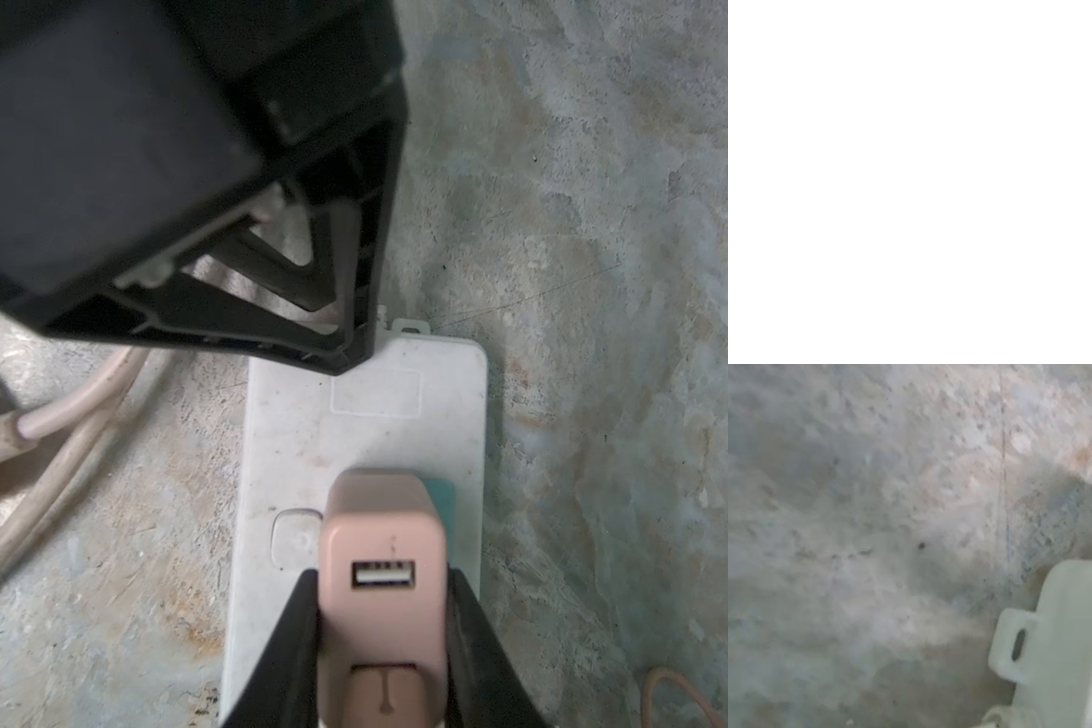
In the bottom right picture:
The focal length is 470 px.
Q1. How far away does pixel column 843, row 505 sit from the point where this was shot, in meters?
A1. 0.098

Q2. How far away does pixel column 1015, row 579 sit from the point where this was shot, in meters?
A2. 0.112

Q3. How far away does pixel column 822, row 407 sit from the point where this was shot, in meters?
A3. 0.096

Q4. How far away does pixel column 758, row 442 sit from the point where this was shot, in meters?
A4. 0.093

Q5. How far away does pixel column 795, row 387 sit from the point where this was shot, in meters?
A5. 0.095

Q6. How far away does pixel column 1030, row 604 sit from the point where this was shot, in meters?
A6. 0.113

